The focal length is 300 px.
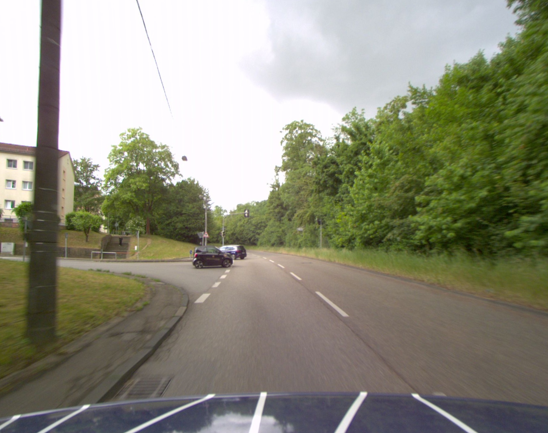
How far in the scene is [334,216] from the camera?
76.9ft

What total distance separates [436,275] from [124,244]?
4601cm

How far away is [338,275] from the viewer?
13.8m

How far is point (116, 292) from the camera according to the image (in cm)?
822

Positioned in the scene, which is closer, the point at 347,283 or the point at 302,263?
the point at 347,283

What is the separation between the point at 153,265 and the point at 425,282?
21.2m

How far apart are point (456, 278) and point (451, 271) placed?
0.48 metres

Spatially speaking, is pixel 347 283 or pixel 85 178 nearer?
pixel 347 283

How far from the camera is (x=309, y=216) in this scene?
33.1 metres

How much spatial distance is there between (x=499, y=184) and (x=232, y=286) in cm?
927

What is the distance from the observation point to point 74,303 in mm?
6350

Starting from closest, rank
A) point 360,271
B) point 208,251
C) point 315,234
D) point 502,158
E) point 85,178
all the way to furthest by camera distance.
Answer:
point 502,158, point 360,271, point 208,251, point 315,234, point 85,178

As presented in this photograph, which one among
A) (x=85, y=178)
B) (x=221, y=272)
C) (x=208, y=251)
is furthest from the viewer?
(x=85, y=178)

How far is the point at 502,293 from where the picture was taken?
21.2 ft

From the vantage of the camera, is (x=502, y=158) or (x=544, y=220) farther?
(x=502, y=158)

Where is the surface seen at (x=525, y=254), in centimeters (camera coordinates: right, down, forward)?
(635, 99, 766)

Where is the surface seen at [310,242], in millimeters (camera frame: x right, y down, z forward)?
(3689, 2752, 30794)

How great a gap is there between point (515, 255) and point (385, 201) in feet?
19.1

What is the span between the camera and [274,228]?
4687 centimetres

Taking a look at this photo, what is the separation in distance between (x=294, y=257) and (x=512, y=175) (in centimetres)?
2263

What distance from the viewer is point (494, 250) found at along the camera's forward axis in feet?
28.1

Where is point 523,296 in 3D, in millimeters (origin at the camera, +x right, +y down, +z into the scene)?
(5096, 1652, 6111)

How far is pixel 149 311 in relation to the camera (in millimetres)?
6815
